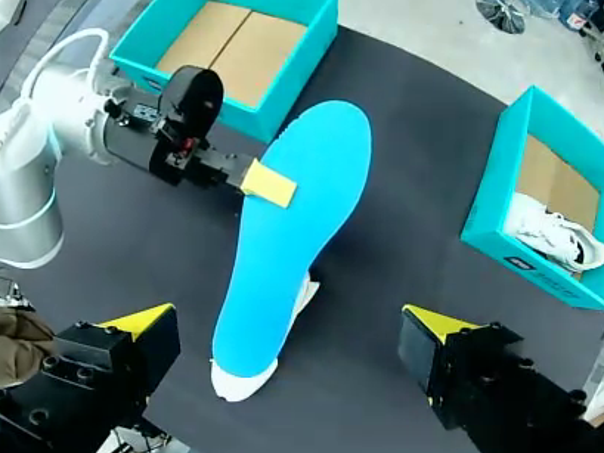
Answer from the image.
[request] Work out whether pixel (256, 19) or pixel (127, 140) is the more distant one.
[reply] pixel (256, 19)
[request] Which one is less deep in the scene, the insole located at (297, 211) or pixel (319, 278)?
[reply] the insole located at (297, 211)
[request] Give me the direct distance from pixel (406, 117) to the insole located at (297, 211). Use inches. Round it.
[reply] approximately 17 inches
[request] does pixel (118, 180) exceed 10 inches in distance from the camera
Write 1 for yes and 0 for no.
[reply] 1
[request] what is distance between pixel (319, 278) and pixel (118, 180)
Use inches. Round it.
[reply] approximately 19 inches
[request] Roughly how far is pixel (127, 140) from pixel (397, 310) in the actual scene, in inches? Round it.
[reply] approximately 19 inches
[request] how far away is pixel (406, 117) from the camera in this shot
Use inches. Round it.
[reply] approximately 22 inches
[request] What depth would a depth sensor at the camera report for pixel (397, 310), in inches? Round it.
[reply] approximately 21 inches
